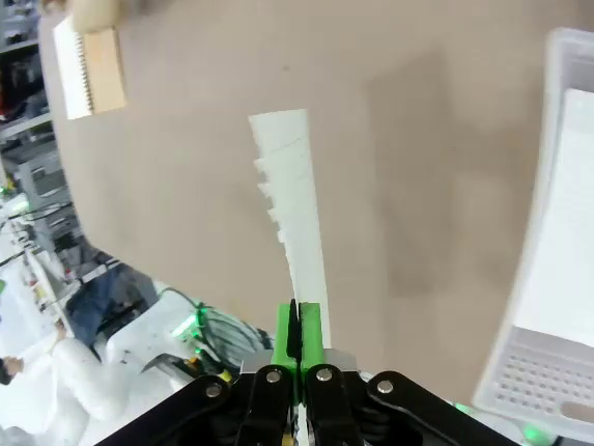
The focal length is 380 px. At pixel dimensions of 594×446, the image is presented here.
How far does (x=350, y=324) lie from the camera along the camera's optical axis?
1.398 feet

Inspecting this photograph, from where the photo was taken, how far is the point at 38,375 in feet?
8.134

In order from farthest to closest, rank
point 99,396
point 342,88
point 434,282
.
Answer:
point 99,396 → point 434,282 → point 342,88

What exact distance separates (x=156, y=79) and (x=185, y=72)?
0.221 ft

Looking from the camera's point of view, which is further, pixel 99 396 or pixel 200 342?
pixel 200 342

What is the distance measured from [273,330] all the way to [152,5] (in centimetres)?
47.7

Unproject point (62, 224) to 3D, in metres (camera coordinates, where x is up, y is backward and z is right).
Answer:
(-0.009, -2.271, -1.626)

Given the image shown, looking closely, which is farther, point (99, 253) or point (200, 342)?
point (99, 253)

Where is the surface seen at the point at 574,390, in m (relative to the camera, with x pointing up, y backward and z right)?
(-0.147, -0.243, 0.243)

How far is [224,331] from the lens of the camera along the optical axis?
3.057 ft

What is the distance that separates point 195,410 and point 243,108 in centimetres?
34.9

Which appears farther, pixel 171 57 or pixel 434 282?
pixel 171 57

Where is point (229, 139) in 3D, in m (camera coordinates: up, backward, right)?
(0.095, -0.420, -0.077)

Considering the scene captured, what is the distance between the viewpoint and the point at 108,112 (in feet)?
1.880

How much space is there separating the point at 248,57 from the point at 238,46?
0.058 feet

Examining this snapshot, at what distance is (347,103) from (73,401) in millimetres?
909

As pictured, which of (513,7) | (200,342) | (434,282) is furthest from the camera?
(200,342)

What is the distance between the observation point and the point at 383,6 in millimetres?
257

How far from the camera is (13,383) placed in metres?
2.347

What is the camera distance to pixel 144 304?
313.3 centimetres

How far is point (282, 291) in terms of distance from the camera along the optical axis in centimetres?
47.8

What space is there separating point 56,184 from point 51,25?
188.4cm

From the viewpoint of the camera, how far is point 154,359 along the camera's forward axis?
90.9 cm
